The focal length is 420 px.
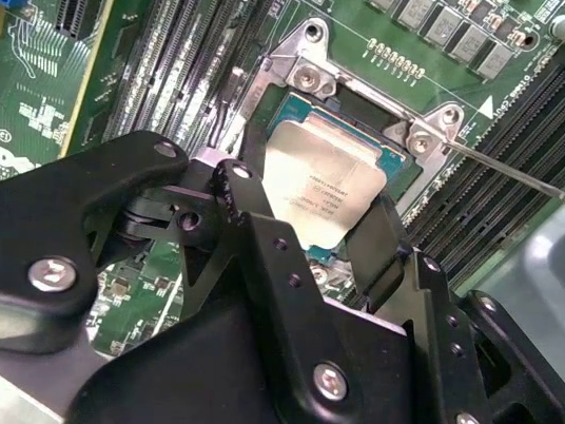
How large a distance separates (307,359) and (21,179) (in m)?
0.058

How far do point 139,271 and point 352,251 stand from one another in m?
0.101

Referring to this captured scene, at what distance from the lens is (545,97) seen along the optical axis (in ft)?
0.459

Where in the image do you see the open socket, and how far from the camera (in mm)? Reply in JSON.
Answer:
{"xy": [311, 79], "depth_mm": 137}

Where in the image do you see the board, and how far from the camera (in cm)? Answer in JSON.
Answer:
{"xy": [16, 68], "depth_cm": 14.4}

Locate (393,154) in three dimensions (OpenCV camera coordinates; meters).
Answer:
(0.040, -0.020, 0.147)

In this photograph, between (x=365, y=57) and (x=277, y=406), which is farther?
(x=365, y=57)

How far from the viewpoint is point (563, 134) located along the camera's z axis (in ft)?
0.484

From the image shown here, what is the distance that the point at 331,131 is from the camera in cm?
14.0

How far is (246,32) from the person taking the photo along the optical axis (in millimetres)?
134

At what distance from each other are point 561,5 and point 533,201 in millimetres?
71

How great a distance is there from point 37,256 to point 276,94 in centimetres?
10.1

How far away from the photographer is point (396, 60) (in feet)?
0.452

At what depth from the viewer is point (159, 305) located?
0.204 metres

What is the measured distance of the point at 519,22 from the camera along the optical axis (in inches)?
5.14

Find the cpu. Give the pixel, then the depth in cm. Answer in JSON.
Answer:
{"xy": [327, 167], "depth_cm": 14.1}

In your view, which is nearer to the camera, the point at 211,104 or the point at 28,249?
the point at 28,249

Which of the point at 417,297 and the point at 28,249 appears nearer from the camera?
the point at 28,249

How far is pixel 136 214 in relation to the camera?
3.95 inches

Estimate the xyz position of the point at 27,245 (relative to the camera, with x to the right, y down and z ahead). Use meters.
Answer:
(-0.038, 0.005, 0.063)
